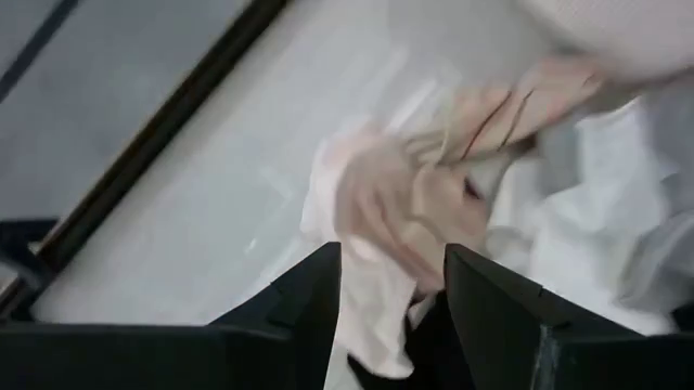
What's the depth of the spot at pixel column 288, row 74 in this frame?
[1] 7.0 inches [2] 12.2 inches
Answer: 2
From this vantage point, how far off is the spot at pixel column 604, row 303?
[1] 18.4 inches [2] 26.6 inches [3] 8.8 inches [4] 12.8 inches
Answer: 3
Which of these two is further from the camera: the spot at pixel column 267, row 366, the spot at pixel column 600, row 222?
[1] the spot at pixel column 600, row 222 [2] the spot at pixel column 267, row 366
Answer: 1
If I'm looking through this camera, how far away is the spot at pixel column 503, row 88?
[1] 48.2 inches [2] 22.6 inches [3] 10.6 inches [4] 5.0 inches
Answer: 3
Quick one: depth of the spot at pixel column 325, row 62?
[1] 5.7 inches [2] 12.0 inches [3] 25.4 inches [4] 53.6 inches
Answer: 2
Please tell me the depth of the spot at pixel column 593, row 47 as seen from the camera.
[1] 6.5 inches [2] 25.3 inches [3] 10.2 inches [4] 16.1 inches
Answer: 3
